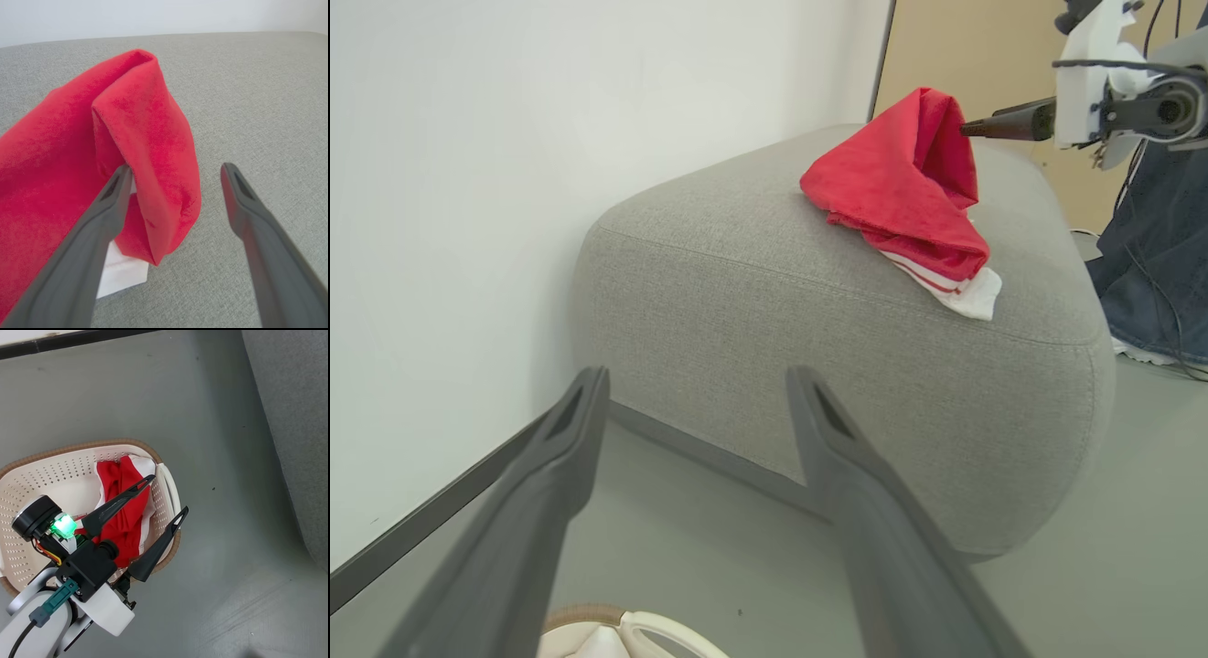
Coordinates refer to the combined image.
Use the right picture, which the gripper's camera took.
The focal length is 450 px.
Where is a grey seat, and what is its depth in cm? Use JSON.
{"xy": [854, 301], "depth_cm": 38.9}
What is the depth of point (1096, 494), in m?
0.595
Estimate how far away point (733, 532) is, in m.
0.537
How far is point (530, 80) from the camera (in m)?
0.448
